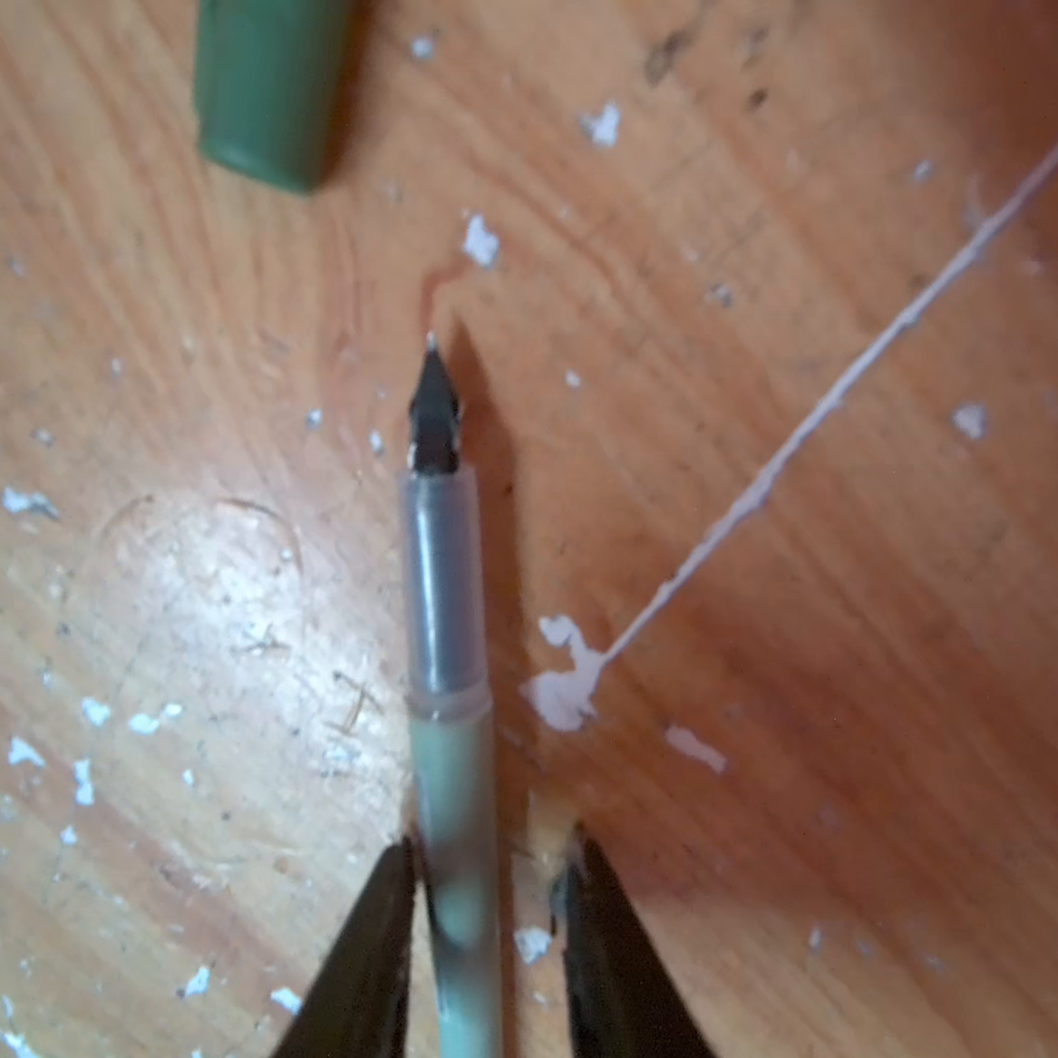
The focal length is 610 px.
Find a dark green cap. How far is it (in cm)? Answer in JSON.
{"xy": [268, 47], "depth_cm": 6.4}
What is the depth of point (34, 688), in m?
0.100
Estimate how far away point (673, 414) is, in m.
0.077
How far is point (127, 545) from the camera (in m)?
0.091
